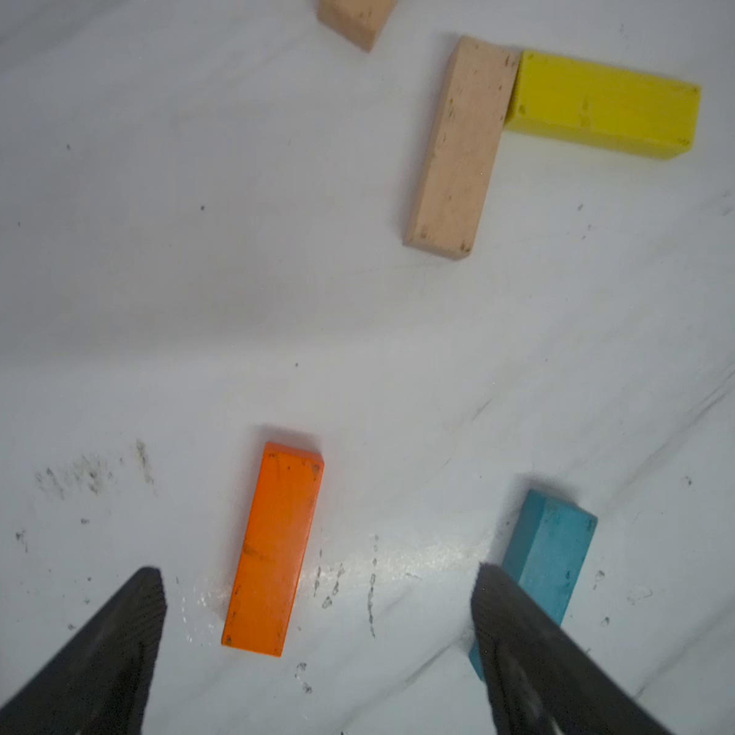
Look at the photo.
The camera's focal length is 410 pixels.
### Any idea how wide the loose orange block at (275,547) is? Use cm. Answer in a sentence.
From the image, the width of the loose orange block at (275,547) is estimated at 2.9 centimeters.

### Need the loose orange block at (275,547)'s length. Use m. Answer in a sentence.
The real-world length of the loose orange block at (275,547) comes to approximately 0.091 meters.

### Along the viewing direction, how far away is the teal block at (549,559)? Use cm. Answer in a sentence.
The estimated depth of the teal block at (549,559) from the camera is 19.7 centimeters.

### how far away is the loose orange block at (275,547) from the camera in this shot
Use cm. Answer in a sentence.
The z-distance from the camera to the loose orange block at (275,547) is 18.9 centimeters.

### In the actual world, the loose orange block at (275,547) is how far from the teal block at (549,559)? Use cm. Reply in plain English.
Straight-line distance, the loose orange block at (275,547) to the teal block at (549,559): 13.0 centimeters.

